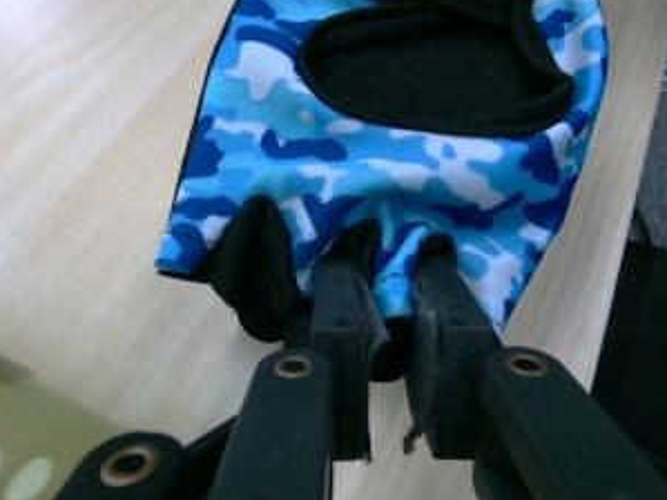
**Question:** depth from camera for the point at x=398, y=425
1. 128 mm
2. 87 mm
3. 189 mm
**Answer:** 1.

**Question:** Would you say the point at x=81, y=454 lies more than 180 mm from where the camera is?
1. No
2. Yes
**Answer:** 1.

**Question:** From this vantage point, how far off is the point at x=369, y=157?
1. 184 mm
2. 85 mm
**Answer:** 2.

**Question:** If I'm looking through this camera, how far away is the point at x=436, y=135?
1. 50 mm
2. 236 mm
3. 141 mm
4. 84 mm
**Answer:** 4.

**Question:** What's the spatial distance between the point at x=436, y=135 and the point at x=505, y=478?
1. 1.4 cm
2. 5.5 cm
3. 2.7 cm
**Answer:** 2.

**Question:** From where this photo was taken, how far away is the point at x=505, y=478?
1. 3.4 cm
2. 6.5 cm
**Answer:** 2.

